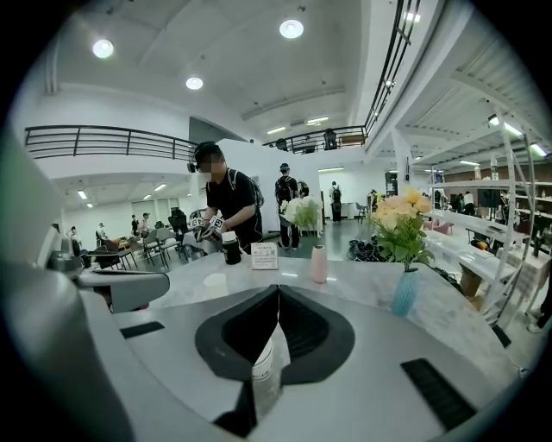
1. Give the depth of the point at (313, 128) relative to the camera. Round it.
488 cm
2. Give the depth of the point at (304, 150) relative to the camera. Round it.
462 cm
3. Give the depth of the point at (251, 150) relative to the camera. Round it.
362 cm
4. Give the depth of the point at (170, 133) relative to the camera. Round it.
293 cm
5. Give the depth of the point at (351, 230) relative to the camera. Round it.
341 cm
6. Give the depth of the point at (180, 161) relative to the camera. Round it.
332 cm
